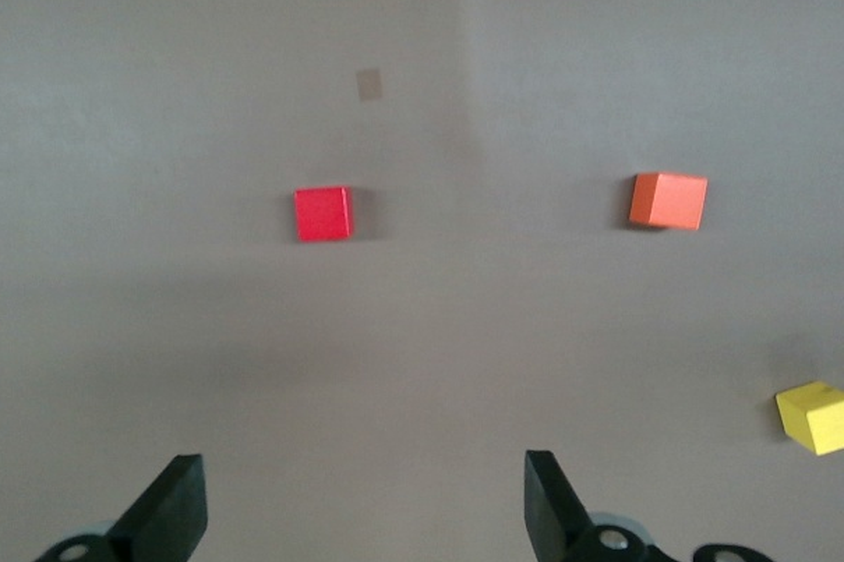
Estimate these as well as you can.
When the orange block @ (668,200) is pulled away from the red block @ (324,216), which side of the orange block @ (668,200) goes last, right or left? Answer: left
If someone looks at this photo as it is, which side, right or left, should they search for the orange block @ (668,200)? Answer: right
